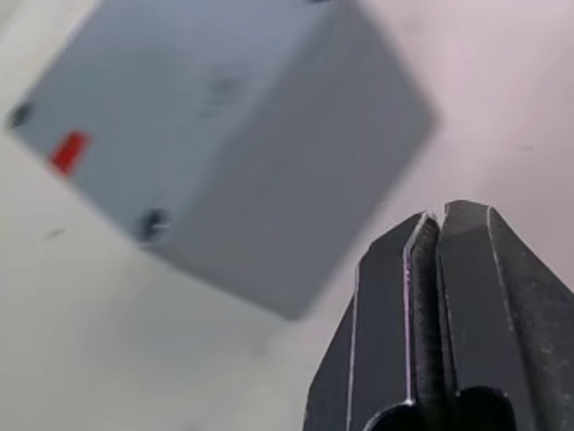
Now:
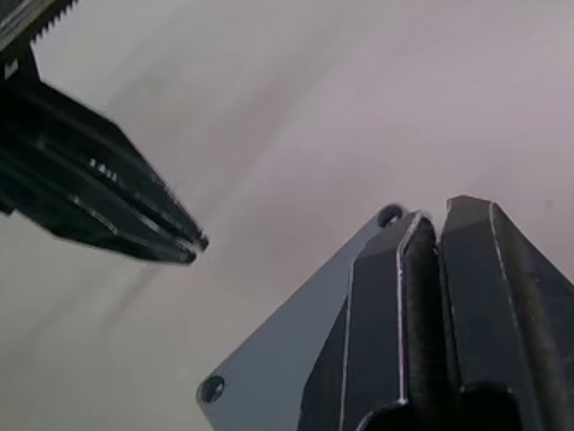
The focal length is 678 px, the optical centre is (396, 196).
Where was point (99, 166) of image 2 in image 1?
moved
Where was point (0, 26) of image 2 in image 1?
out of view
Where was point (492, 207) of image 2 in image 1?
on the gripper
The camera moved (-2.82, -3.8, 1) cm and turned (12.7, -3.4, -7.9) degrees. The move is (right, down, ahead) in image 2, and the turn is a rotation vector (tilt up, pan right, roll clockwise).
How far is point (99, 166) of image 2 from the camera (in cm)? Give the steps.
In image 1: it moved, so can't triangulate
Depth by eye ~ 19.0 cm
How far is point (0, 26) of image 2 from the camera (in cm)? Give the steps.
In image 1: out of view, so can't triangulate
Depth by eye ~ 18.0 cm
